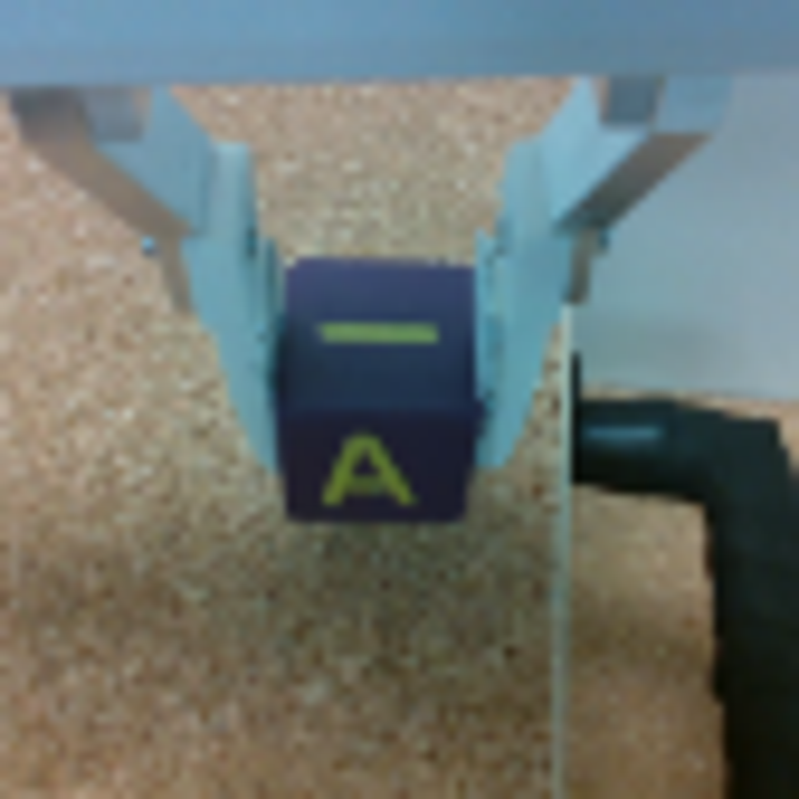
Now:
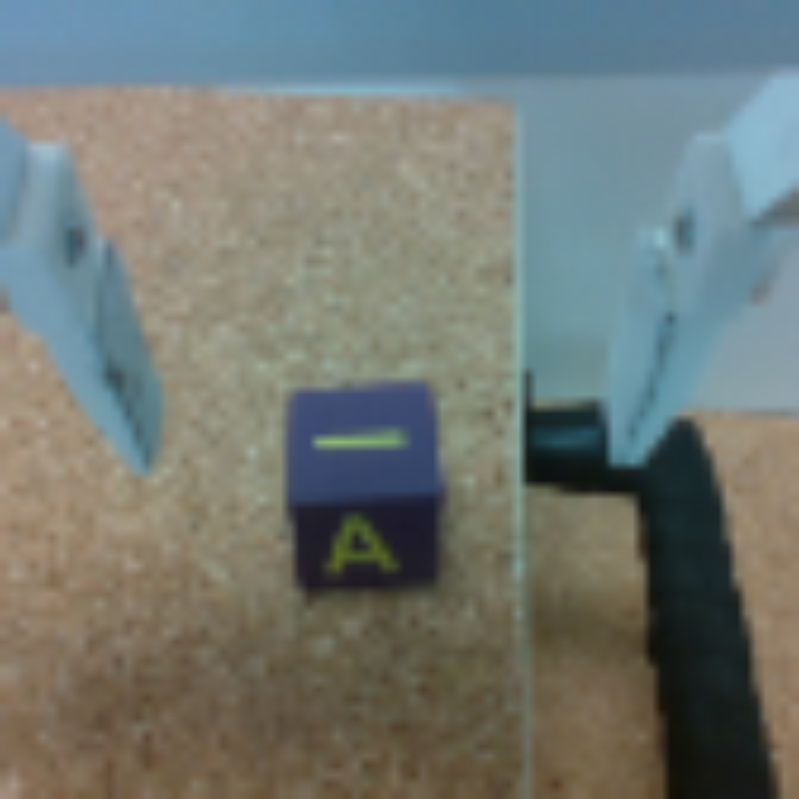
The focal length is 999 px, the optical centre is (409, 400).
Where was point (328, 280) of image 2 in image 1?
[349, 248]
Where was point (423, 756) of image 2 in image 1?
out of view
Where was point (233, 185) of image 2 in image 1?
[248, 139]
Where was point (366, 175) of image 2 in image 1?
[399, 130]
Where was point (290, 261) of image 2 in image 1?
[307, 225]
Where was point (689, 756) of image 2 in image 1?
out of view
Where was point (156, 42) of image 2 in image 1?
out of view
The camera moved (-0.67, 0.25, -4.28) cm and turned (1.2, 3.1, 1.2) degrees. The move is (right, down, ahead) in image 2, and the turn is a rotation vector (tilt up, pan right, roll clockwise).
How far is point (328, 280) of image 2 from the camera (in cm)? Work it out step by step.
In image 1: (349, 248)
Lens distortion: small
With the camera's turn undone = (349, 248) rotated by (-1.2, -3.1, -1.2) degrees = (292, 271)
Disparity in x = 292 - 328 = -36 px
Pixels from centre = 292 - 409 = -117 px
Depth = (focal length * move right - pixels from centre * move ahead) / disparity = (999 * (-0.67) - (-117) * (-4.28)) / (-36) = (-669.33 - 500.76) / (-36) = -1170.09 / (-36) = 32.5 cm
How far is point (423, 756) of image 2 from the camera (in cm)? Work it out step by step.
In image 1: out of view, so can't triangulate
Depth by eye ≈ 21.6 cm
